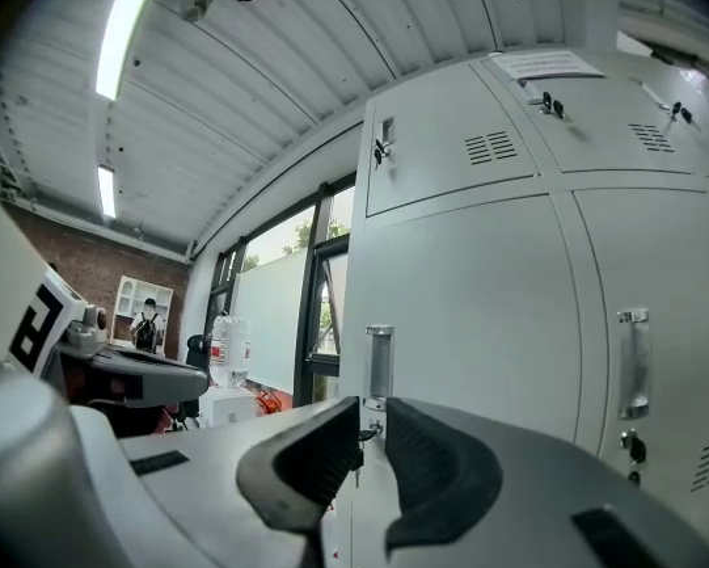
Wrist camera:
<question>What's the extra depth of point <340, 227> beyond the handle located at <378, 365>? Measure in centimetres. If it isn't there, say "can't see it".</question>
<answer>roughly 137.0 centimetres</answer>
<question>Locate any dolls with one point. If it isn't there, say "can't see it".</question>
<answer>can't see it</answer>
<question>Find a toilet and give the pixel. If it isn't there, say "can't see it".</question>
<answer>can't see it</answer>
